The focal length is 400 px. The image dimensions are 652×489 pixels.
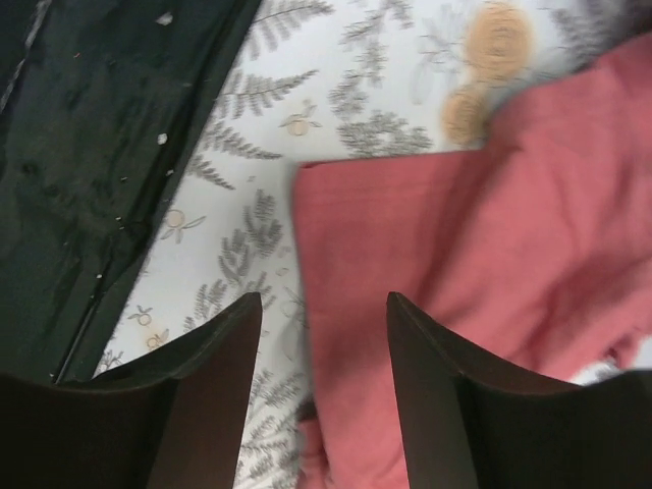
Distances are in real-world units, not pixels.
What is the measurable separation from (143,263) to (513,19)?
0.23 metres

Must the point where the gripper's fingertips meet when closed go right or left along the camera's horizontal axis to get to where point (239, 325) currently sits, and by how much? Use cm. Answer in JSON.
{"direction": "left", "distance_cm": 2.2}

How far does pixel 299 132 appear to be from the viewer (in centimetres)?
19.4

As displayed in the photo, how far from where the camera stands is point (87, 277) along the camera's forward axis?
0.19 meters

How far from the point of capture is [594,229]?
0.689ft

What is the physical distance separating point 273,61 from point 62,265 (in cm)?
13.5

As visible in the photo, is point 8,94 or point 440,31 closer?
point 8,94

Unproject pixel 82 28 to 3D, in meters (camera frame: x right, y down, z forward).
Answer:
(-0.102, -0.093, 0.166)

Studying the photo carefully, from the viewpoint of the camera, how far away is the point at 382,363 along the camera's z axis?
185mm

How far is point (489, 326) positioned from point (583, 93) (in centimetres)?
12.4

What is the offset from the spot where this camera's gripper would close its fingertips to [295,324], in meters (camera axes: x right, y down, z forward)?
(-0.015, 0.021, 0.064)

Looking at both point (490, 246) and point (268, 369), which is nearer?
point (490, 246)

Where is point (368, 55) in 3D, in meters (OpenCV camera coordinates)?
(0.020, -0.094, 0.194)

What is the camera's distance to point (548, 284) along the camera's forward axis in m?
0.21

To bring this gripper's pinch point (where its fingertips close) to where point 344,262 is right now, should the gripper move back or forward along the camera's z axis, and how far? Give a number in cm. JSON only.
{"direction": "forward", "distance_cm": 6.1}

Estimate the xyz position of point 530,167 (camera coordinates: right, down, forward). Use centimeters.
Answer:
(9.7, -3.9, 18.8)

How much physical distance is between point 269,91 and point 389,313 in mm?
119

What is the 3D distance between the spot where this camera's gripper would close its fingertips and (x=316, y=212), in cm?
6.4

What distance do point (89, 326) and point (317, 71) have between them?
0.16 meters

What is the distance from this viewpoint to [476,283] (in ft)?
0.62

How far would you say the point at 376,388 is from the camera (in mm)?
185

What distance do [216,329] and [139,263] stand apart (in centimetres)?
10.7

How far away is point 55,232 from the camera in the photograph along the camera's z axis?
0.587 feet

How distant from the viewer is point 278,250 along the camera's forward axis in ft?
0.67

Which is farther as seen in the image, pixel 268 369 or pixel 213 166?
pixel 268 369
